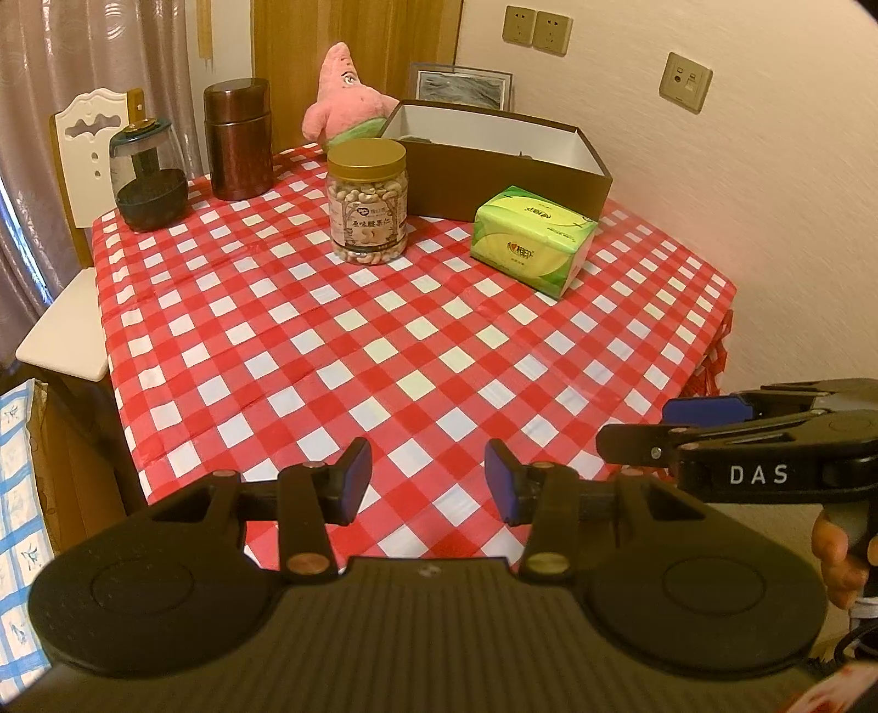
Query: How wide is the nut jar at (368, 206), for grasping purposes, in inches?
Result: 3.7 inches
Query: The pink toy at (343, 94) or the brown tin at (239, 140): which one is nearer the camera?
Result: the brown tin
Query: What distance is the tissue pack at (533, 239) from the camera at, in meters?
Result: 0.454 meters
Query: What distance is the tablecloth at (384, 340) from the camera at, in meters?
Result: 0.423 meters
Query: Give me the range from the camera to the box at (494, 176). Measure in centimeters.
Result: 53.0 centimeters
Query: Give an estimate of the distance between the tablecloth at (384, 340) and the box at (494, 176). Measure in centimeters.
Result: 28.9 centimeters
